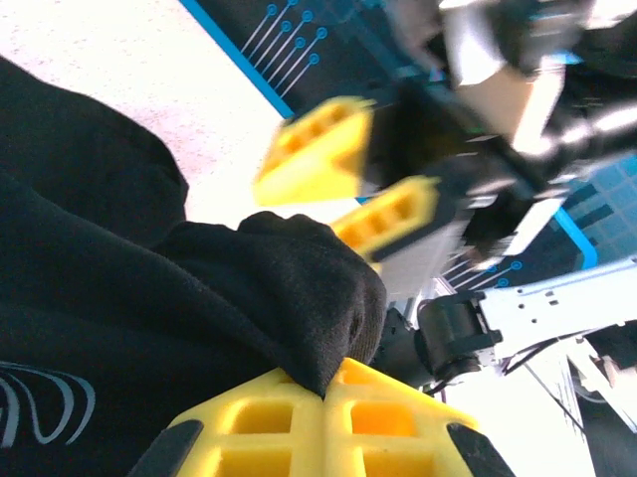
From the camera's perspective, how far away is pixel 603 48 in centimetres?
15.8

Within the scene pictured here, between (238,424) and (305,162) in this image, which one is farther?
(305,162)

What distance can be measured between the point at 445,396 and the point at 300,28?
63.5cm

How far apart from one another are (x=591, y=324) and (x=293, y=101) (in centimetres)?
58.4

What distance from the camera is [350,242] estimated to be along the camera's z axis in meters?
0.147

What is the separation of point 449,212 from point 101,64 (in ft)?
1.547

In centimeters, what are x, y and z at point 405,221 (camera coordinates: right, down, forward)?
(3.2, -0.6, 14.4)

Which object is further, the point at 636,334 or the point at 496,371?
the point at 636,334

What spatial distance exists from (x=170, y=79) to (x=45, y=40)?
0.144 metres

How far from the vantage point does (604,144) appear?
7.26 inches

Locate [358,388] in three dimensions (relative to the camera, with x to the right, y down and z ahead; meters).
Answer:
(0.008, 0.029, 0.074)

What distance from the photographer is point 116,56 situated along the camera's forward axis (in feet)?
1.546

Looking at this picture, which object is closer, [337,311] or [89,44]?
[337,311]

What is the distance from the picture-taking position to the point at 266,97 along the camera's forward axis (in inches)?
27.34

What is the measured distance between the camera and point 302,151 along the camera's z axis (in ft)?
0.571

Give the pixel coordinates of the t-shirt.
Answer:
[249, 288]

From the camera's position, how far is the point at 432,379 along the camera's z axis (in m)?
0.444

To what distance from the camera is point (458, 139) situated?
0.503 ft
